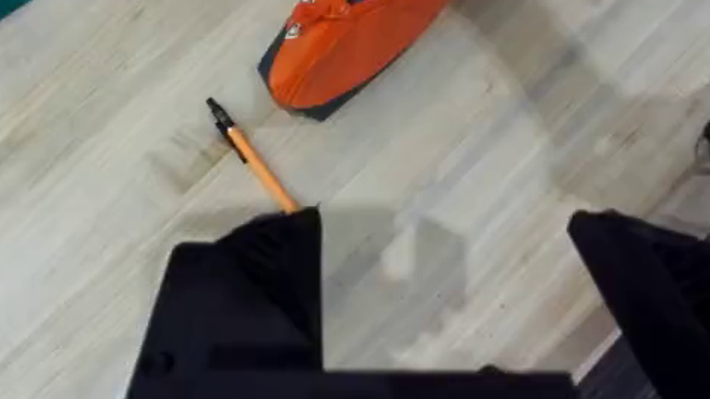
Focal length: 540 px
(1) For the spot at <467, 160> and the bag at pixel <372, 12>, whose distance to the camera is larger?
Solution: The spot at <467, 160>
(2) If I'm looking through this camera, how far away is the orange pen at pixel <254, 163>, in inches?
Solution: Around 18.2 in
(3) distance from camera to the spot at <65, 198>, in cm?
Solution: Around 44.5 cm
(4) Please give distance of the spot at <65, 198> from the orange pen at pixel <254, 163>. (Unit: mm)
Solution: Around 162 mm
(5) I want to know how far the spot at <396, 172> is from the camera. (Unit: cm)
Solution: Around 48.8 cm
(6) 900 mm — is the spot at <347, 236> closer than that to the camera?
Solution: Yes
